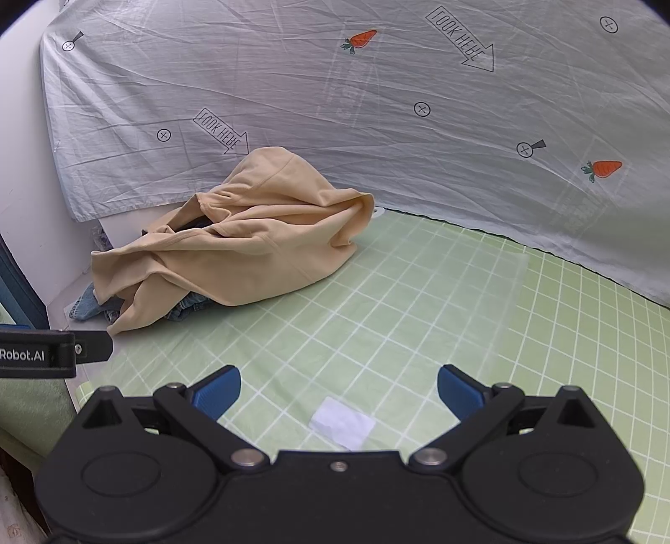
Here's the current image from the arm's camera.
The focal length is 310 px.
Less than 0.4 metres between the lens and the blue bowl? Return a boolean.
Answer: no blue bowl visible
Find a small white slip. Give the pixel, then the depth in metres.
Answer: [344, 423], 0.291 metres
